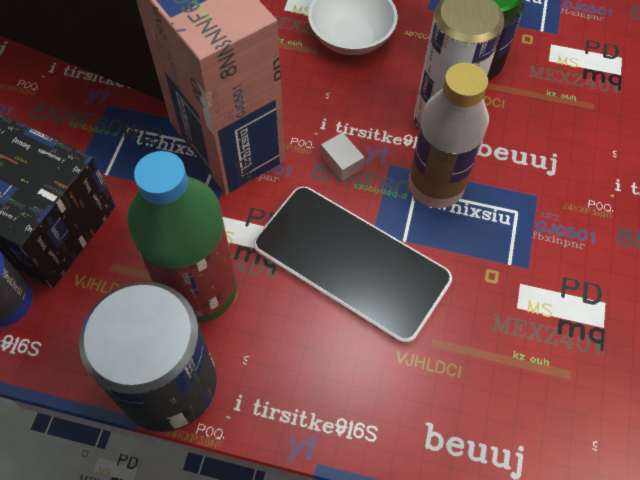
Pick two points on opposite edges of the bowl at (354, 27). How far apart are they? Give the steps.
Real span ≈ 7.9 cm
Edges: (311, 27), (394, 27)
Span in the image = 394 - 311 = 83 px
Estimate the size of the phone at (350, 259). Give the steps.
Real span ≈ 15.4 cm
Edges: (275, 213), (432, 311)
Span in the image = √((432 - 275)² + (311 - 213)²) = 185 px
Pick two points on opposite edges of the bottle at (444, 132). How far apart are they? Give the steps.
Real span ≈ 4.8 cm
Edges: (420, 124), (480, 145)
Span in the image = √((480 - 420)² + (145 - 124)²) = 64 px
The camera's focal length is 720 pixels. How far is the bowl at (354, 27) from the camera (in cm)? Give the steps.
Distance from the camera = focal length × real span / span in the image = 720 × 7.9 / 83 = 68.5 cm
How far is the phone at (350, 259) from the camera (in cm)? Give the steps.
Distance from the camera = focal length × real span / span in the image = 720 × 15.4 / 185 = 59.9 cm
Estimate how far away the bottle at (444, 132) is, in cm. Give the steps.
Distance from the camera = focal length × real span / span in the image = 720 × 4.8 / 64 = 54.0 cm
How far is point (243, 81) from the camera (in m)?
0.52
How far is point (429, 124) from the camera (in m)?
0.54
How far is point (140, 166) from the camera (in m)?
0.43
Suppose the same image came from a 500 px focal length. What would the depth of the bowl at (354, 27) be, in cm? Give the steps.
Distance from the camera = focal length × real span / span in the image = 500 × 7.9 / 83 = 47.6 cm
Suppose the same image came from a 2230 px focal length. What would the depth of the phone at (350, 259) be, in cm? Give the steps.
Distance from the camera = focal length × real span / span in the image = 2230 × 15.4 / 185 = 185.6 cm
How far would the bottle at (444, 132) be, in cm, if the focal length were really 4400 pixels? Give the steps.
Distance from the camera = focal length × real span / span in the image = 4400 × 4.8 / 64 = 330.0 cm
